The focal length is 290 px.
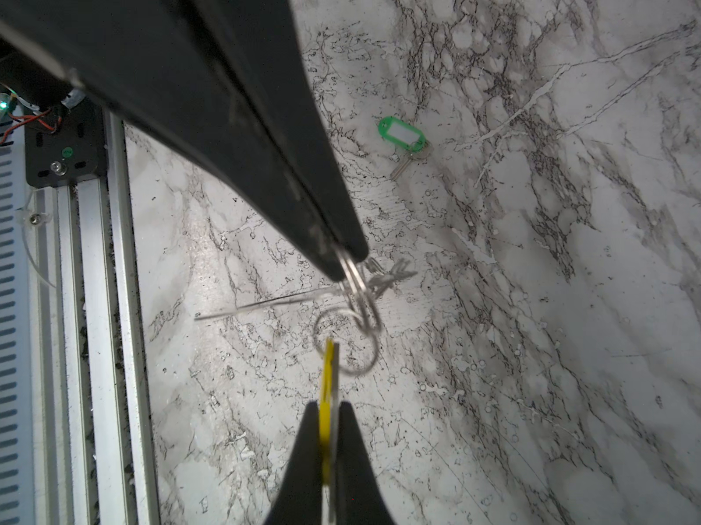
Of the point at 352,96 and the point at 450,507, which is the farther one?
the point at 352,96

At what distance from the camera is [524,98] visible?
310 millimetres

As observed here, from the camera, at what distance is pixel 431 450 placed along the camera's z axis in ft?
0.83

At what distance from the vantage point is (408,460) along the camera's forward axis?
0.25 m

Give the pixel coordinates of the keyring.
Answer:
(326,410)

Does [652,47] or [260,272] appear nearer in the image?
[260,272]

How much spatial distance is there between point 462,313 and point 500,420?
86 millimetres

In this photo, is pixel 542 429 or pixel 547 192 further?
pixel 547 192

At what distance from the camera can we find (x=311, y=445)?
7.4 centimetres

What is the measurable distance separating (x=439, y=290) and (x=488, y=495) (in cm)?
15.6

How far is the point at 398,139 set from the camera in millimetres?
292

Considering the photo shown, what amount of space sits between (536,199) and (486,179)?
0.05 metres

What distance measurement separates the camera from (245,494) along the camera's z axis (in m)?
0.24

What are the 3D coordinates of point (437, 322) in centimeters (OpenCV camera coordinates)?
(7.6, 5.0, 26.9)

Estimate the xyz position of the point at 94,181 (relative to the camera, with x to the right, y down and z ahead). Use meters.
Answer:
(-0.251, -0.074, 0.269)

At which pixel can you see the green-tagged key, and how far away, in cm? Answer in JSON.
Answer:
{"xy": [402, 132], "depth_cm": 29.3}

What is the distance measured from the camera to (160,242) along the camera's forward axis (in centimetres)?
26.4

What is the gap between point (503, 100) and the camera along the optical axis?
1.012 ft

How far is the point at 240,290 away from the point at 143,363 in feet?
0.34

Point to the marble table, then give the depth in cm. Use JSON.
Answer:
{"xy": [562, 296], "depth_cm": 27.9}
